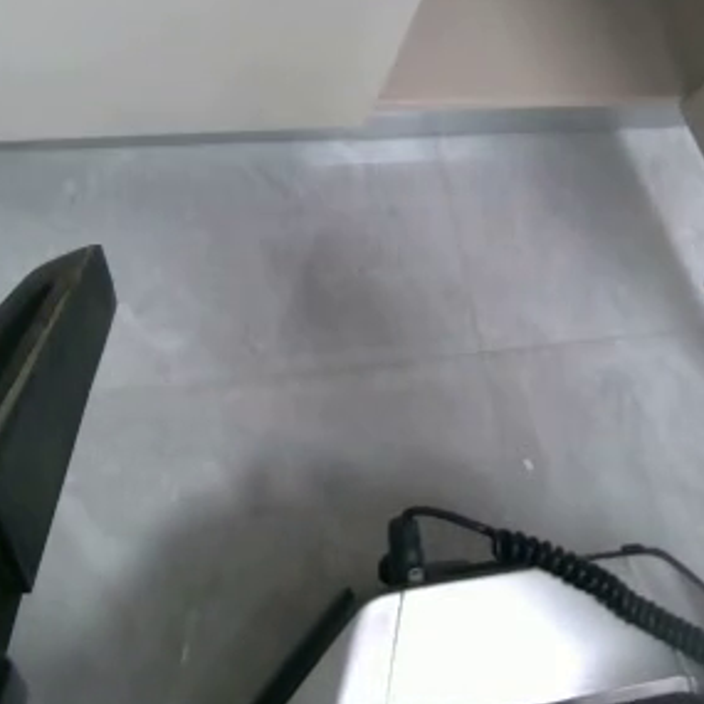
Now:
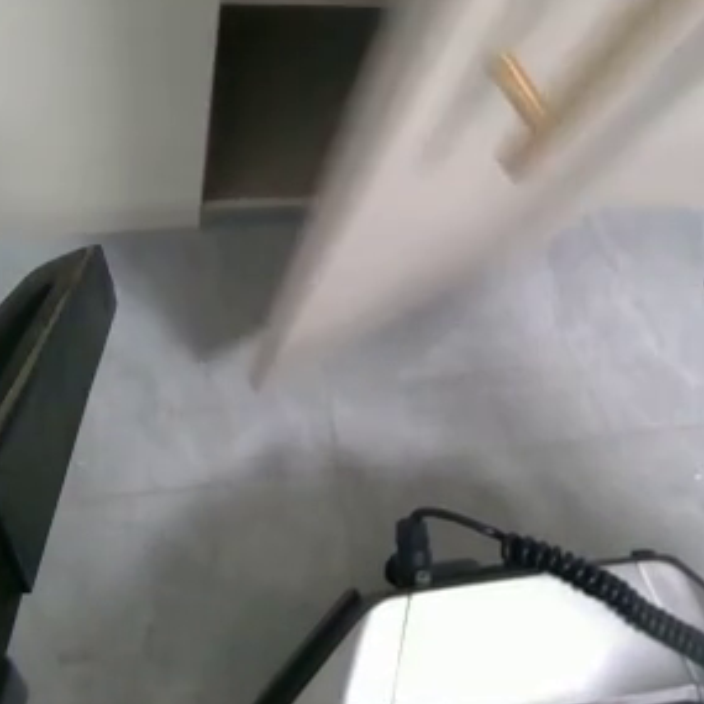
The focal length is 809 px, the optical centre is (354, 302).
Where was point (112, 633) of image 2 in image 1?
[295, 489]
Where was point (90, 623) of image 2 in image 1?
[275, 480]
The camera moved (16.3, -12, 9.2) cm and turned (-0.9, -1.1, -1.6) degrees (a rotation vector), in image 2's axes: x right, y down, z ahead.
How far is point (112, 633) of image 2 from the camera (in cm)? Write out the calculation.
In image 1: (295, 489)
Lens distortion: small
Without the rotation = (295, 489) rotated by (0.9, 1.1, 1.6) degrees = (306, 474)
Shift in x = 306 − 112 = 194 px
Pixels from centre = 306 − 354 = -48 px
Depth = (focal length × move right − pixels from centre × move ahead) ÷ shift = (809 × 16.3 − (-48) × 9.2) ÷ 194 = (13186.7 − (-441.6)) ÷ 194 = 13628.3 ÷ 194 = 70.2 cm
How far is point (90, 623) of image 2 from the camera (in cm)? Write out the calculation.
In image 1: (275, 480)
Lens distortion: small
Without the rotation = (275, 480) rotated by (0.9, 1.1, 1.6) degrees = (286, 464)
Shift in x = 286 − 90 = 196 px
Pixels from centre = 286 − 354 = -68 px
Depth = (focal length × move right − pixels from centre × move ahead) ÷ shift = (809 × 16.3 − (-68) × 9.2) ÷ 196 = (13186.7 − (-625.6)) ÷ 196 = 13812.3 ÷ 196 = 70.5 cm
